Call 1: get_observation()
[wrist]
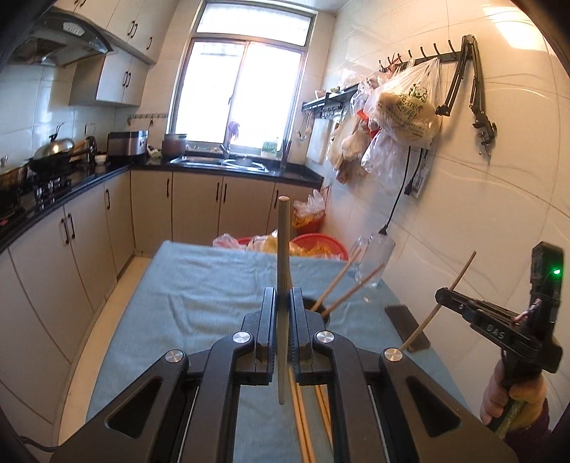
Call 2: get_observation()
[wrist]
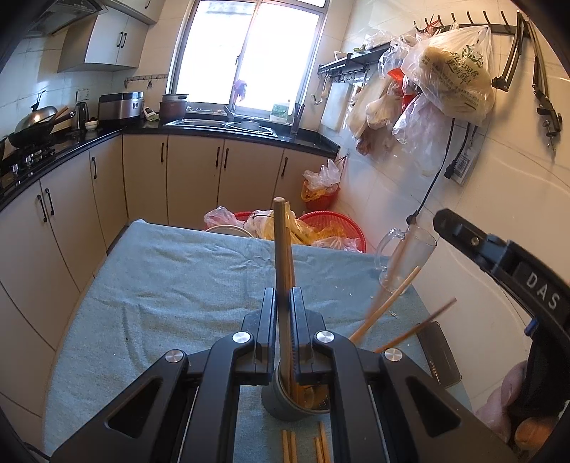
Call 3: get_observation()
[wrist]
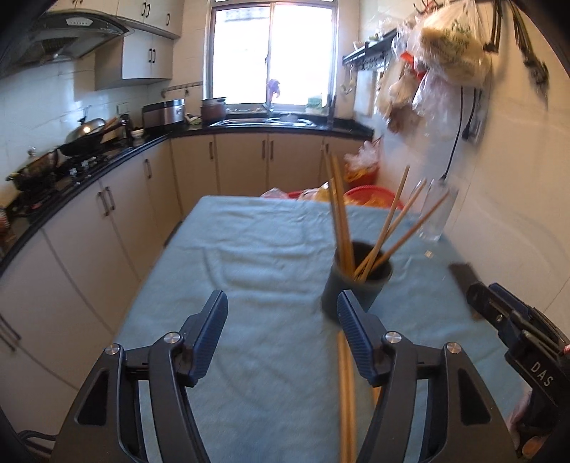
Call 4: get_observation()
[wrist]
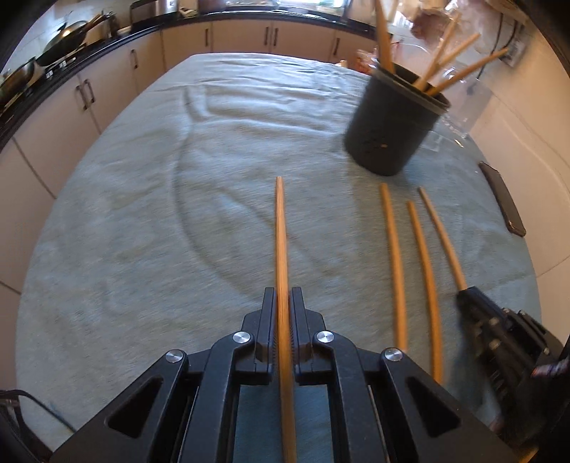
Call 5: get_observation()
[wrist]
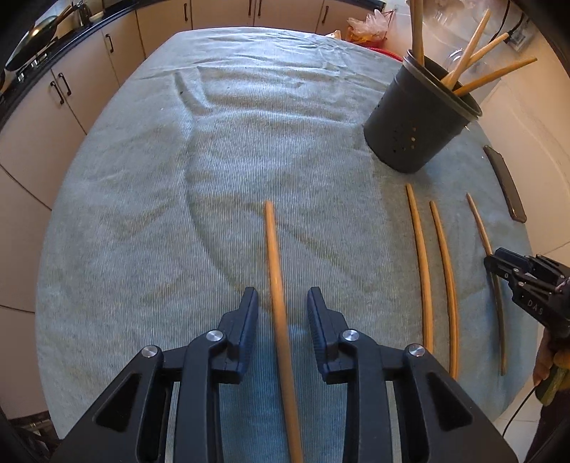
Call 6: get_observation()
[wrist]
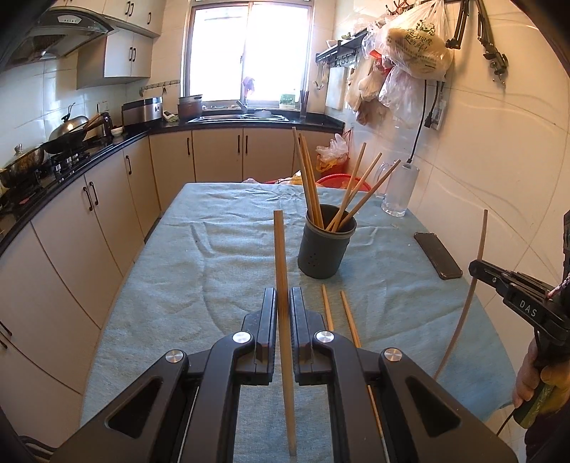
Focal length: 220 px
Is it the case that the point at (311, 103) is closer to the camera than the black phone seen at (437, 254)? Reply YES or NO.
NO
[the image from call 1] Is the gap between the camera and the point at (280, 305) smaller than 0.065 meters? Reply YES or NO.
NO
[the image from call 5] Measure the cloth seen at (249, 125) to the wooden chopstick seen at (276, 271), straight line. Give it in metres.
About 0.13 meters.
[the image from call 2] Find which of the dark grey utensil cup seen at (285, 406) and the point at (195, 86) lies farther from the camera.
the point at (195, 86)
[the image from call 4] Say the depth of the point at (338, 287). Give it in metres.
About 0.14 meters.
